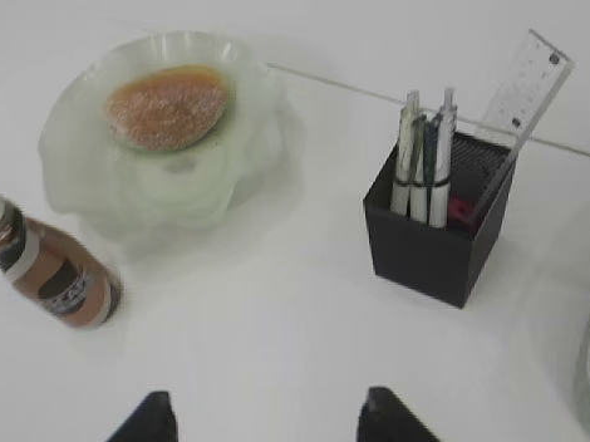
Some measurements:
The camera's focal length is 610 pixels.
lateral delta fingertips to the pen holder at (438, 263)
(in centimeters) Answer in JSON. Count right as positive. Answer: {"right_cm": 12.0}
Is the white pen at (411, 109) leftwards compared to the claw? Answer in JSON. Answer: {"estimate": false}
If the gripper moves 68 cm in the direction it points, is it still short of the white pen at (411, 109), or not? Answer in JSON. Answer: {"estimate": false}
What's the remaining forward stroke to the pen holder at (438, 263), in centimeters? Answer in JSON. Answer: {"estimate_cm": 27.2}
